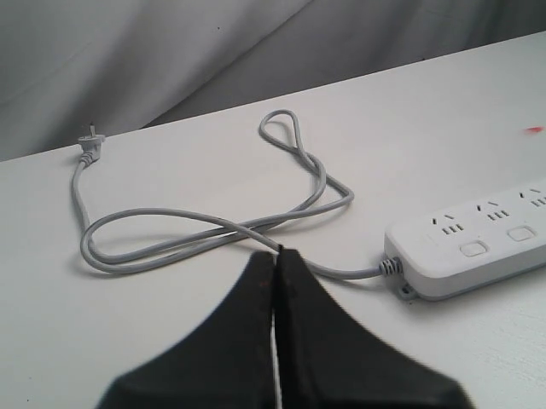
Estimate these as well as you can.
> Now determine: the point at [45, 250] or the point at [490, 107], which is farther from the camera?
point at [490, 107]
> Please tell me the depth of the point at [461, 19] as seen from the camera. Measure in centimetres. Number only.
112
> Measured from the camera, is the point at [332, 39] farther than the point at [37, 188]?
yes
